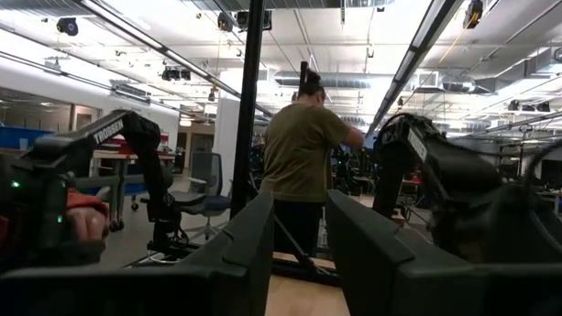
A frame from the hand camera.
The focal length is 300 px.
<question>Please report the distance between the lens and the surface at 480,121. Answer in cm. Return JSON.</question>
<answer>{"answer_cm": 524.1}</answer>
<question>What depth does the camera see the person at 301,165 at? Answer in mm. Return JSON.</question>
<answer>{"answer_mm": 1439}</answer>
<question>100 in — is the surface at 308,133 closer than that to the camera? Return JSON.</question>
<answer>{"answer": true}</answer>
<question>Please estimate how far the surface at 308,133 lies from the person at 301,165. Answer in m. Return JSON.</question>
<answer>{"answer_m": 0.163}</answer>
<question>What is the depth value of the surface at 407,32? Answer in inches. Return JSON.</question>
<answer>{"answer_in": 142.8}</answer>
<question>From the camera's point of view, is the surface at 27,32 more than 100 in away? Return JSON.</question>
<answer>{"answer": true}</answer>
